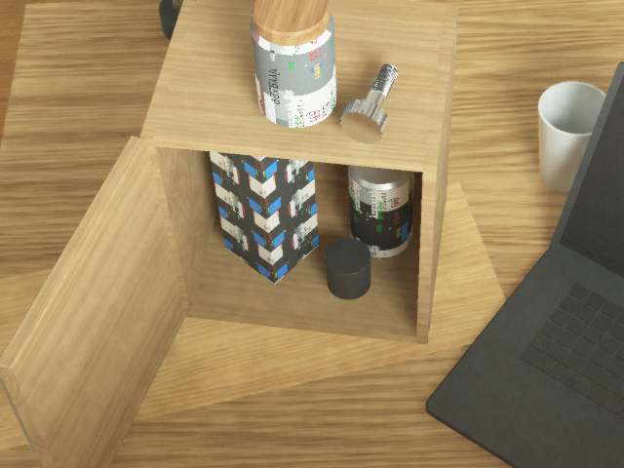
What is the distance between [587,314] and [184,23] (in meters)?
0.498

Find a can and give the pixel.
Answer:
(381,209)

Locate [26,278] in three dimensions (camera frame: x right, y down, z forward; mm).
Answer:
(-306, 48, 1374)

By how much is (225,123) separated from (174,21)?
47.9 cm

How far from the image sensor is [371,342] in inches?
51.42

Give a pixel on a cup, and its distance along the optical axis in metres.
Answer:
(566,116), 1.403 metres

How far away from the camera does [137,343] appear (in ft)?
3.997

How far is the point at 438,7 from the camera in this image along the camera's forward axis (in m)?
1.190

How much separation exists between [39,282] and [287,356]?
0.932 feet

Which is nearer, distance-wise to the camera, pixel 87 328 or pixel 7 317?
pixel 87 328

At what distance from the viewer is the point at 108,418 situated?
1.195 meters

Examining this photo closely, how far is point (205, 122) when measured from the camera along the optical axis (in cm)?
111.6

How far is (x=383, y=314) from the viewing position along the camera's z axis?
131.3 cm

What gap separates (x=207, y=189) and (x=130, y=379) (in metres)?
0.230

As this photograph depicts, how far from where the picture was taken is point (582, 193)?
1.312 metres

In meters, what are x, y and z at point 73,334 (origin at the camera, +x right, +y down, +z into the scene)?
(-0.199, 0.084, 1.068)

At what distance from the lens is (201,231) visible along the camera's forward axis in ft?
4.385

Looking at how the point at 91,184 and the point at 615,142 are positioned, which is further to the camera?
the point at 91,184

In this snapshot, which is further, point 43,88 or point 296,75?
point 43,88
